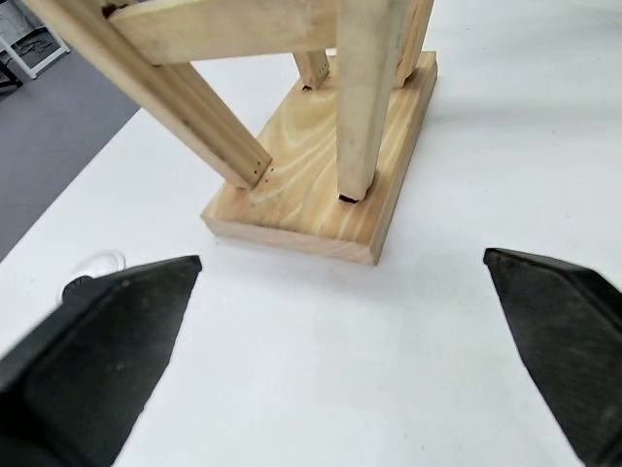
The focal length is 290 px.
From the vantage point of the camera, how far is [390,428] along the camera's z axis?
14.1 centimetres

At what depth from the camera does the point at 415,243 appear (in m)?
0.19

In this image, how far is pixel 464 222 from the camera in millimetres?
194

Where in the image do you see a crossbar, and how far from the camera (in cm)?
(224, 29), 11.7 cm

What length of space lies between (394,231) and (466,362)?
91mm

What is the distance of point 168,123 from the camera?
0.540ft

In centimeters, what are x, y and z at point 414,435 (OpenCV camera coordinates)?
(4.0, 8.7, 13.8)

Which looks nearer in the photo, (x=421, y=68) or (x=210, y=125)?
(x=210, y=125)

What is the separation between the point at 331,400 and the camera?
155 millimetres

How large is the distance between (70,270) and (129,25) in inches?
8.58

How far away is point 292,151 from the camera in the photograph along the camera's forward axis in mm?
238

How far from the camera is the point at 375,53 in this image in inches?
4.12

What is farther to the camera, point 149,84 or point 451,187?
point 451,187

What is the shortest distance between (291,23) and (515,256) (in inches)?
4.36

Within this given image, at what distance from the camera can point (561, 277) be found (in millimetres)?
65

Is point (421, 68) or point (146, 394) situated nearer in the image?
point (146, 394)

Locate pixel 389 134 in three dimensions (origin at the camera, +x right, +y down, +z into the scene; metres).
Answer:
(0.046, -0.085, 0.220)

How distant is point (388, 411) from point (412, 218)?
121 millimetres
